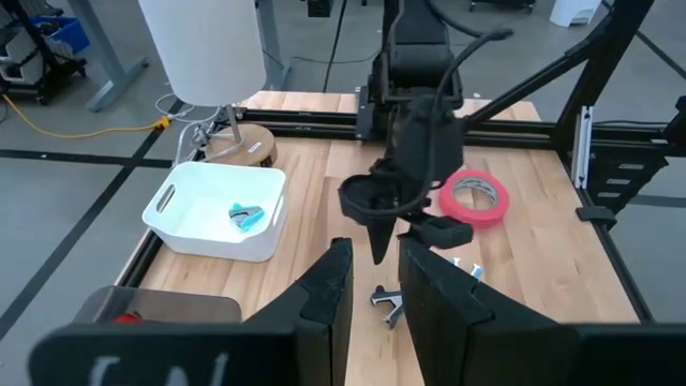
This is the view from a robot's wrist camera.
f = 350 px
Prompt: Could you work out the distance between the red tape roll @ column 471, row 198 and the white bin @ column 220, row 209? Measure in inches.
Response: 17.7 inches

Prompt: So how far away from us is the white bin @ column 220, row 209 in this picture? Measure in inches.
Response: 23.8 inches

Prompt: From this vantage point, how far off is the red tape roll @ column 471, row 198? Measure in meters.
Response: 0.635 meters

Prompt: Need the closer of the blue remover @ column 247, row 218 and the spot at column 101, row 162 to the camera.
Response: the blue remover @ column 247, row 218

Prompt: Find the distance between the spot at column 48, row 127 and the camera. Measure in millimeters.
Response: 2279 millimeters

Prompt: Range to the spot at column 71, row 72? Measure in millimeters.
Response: 2683 millimeters

